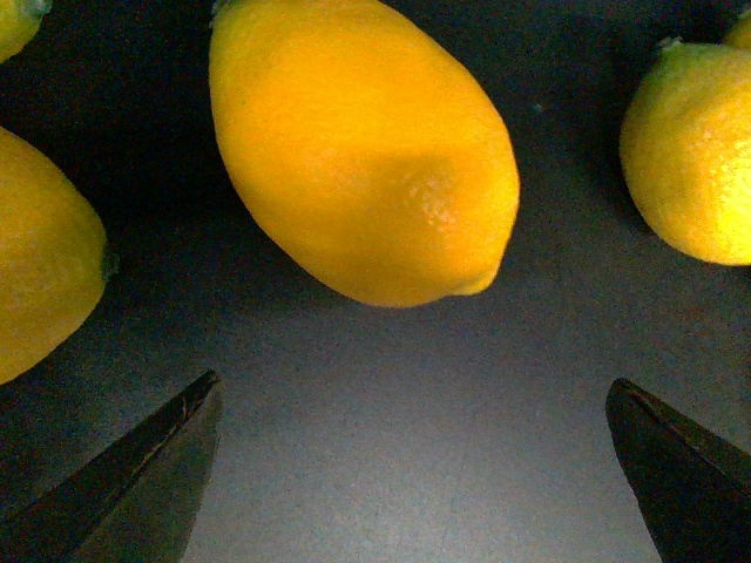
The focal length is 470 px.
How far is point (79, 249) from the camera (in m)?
0.101
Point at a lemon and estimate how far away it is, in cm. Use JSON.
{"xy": [366, 149], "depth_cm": 9.2}
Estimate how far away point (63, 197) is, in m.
0.101
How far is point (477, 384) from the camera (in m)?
0.169
